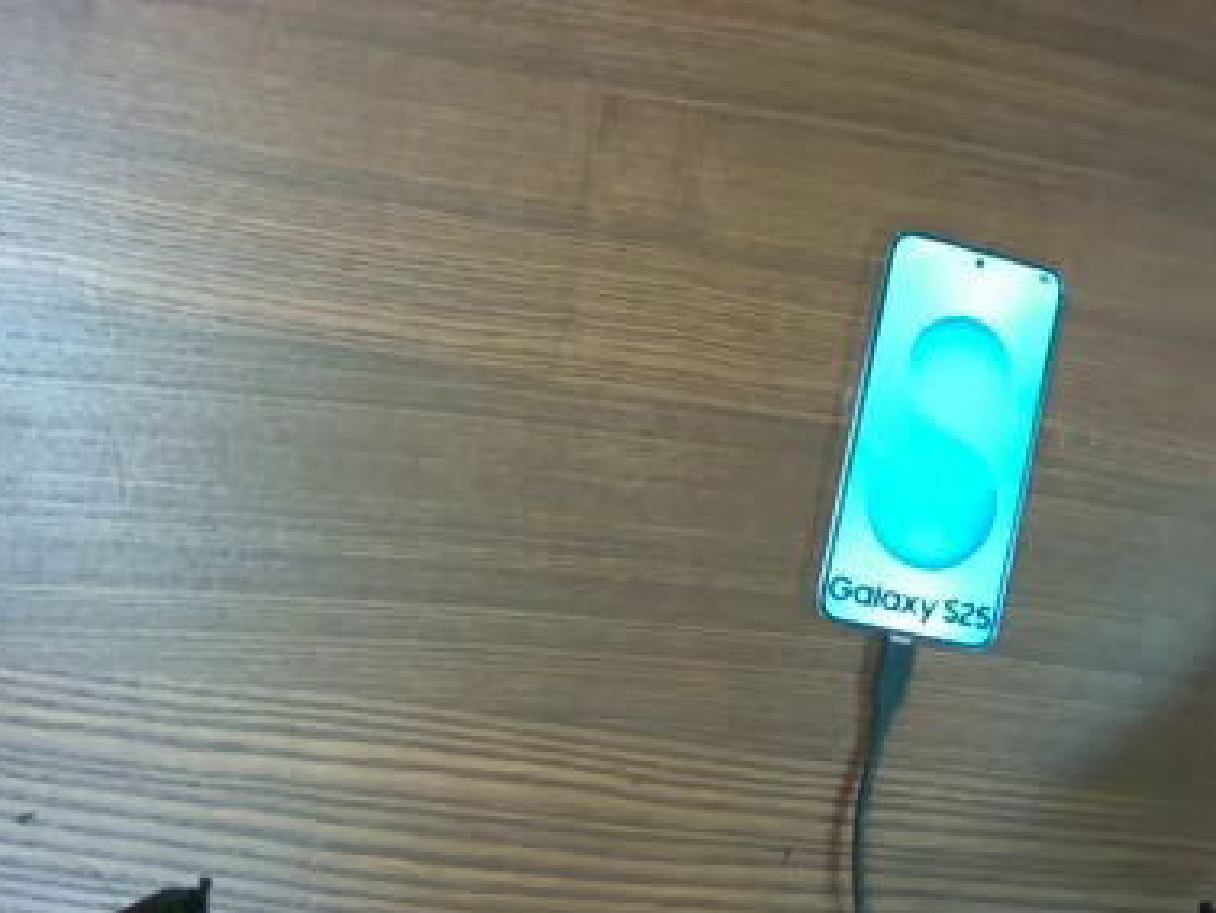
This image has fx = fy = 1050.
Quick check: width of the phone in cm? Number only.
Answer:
7.1
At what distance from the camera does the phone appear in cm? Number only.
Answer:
39.2
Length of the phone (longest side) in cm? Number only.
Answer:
14.4
